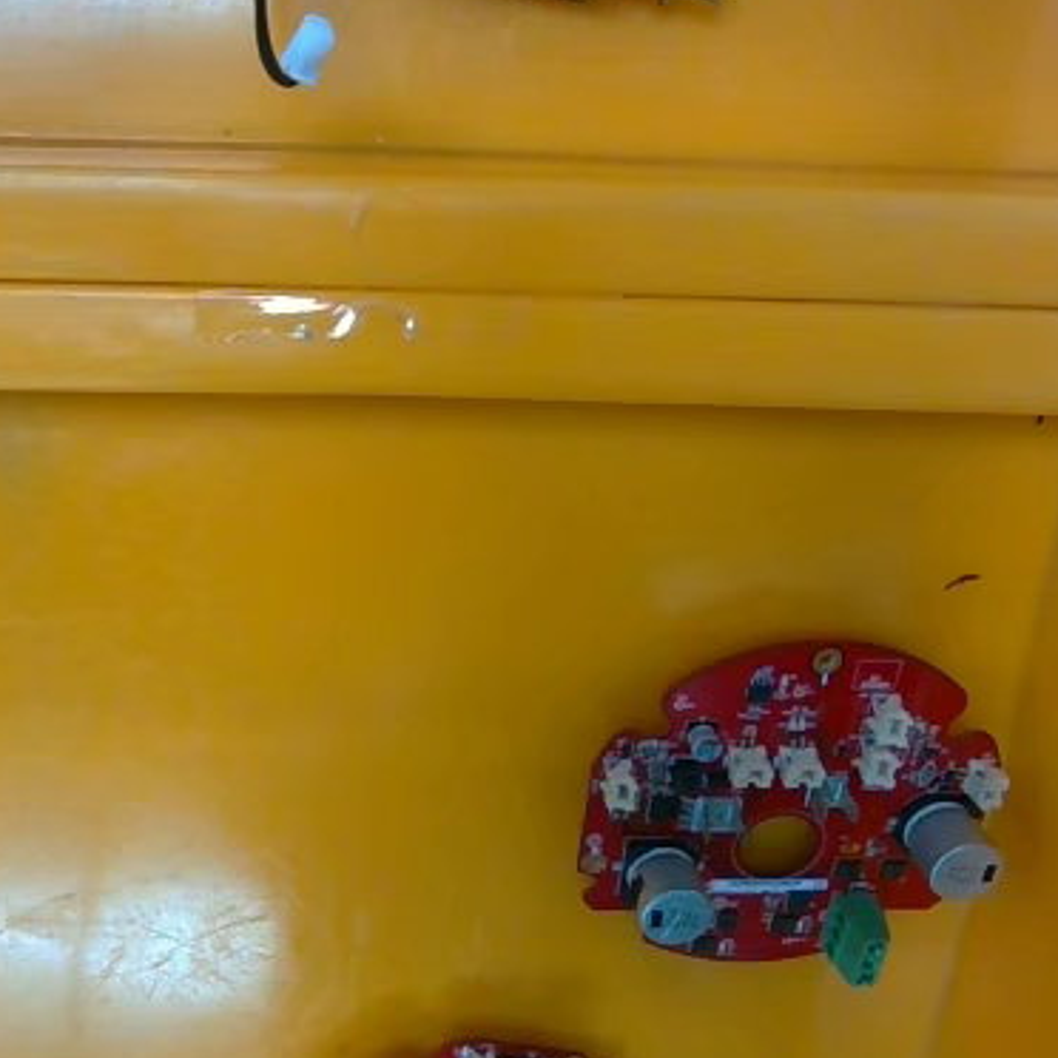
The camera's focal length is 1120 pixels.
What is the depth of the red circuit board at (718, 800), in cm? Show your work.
Physical span ≈ 7.4 cm
Edges: (587, 800), (920, 800)
Span in pixels = 920 - 587 = 333 px
Distance = focal length × physical span / span in pixels = 1120 × 7.4 / 333 = 24.9 cm
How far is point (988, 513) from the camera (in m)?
0.237
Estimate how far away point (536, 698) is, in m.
0.248
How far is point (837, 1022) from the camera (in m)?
0.283
